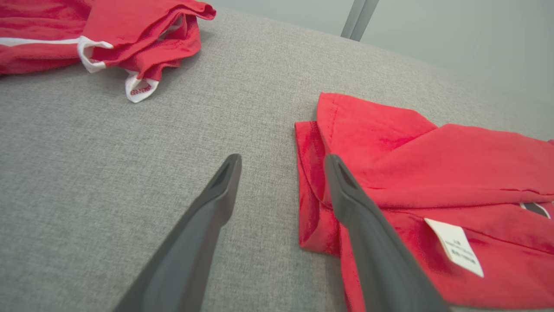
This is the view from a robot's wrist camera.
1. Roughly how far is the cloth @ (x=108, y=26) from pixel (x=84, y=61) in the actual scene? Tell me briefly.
approx 0.048 m
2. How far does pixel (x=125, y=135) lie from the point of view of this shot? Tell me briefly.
That's 0.146 m.
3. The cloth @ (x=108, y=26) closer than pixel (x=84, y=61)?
Nope
